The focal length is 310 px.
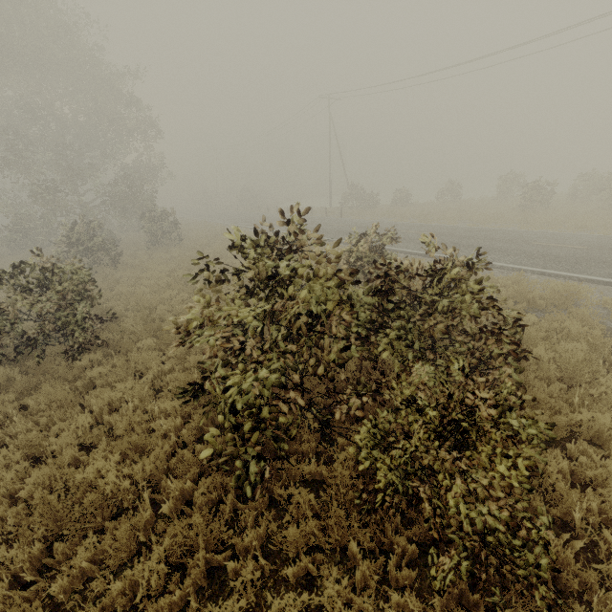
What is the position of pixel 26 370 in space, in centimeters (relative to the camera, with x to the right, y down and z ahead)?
(-742, 171, 812)

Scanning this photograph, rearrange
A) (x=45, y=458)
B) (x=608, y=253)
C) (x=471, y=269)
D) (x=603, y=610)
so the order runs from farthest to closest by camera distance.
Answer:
(x=608, y=253) > (x=45, y=458) > (x=471, y=269) > (x=603, y=610)

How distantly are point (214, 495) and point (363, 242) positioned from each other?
725cm

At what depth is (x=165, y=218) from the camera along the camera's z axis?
23.3 metres

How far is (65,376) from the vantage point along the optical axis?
7.34 metres

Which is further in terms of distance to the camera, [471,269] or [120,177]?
[120,177]

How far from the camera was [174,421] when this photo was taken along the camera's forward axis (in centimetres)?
556

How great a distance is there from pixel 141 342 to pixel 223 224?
91.7ft

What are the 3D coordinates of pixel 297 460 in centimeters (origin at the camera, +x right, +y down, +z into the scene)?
(-13, 253, 501)

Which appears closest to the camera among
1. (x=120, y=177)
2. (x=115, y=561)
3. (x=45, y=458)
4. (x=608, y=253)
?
(x=115, y=561)

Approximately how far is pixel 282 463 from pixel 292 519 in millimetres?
921

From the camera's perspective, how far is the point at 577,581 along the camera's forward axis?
3016mm

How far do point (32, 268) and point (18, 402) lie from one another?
3.26 metres

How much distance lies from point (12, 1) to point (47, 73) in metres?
3.56

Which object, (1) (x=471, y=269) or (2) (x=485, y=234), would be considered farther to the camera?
(2) (x=485, y=234)

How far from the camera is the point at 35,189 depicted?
21.0 meters

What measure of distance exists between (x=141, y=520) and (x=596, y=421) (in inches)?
265

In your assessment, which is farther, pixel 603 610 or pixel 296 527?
pixel 296 527

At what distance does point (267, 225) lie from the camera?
5781 mm

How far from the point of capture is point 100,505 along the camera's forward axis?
13.7 ft

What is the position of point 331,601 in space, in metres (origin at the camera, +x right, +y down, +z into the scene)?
(0.26, 3.04, 3.14)

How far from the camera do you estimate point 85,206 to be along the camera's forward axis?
27.6 meters

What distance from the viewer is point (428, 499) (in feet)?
8.79
